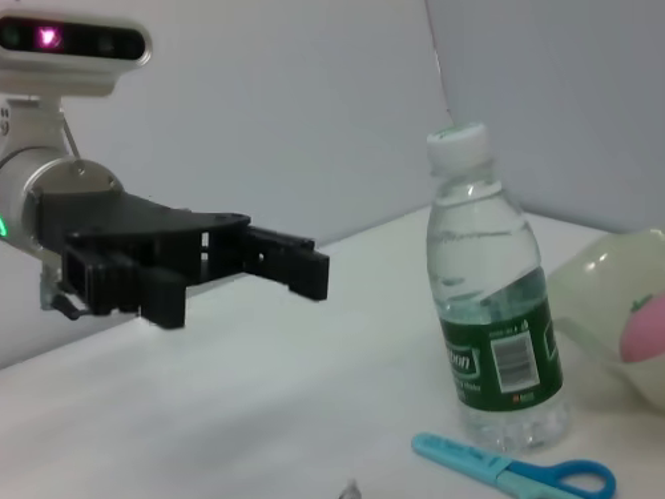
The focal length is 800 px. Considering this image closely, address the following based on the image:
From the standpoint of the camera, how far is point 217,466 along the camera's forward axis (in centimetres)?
51.3

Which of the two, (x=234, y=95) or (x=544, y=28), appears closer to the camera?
(x=544, y=28)

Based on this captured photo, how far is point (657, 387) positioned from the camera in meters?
0.405

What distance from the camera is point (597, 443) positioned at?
43.3 centimetres

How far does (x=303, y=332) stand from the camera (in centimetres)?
68.8

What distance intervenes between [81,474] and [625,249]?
399 millimetres

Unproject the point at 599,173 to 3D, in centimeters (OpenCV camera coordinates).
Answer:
(23.0, -6.5, 70.0)

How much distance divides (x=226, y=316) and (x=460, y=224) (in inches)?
16.41

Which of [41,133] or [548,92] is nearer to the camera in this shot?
[41,133]

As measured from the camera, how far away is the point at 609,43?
0.633 meters

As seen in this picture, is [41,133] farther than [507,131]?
No

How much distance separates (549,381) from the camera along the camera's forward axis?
420 millimetres

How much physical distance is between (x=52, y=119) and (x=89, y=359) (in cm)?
40.6

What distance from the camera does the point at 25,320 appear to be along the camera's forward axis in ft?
2.653

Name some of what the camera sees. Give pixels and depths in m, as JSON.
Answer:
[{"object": "bottle", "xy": [491, 314], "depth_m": 0.405}]

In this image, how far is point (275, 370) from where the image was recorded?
62.8 cm

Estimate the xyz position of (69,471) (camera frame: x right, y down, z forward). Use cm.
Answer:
(-18.1, 15.4, 55.7)

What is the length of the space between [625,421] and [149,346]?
45.1cm
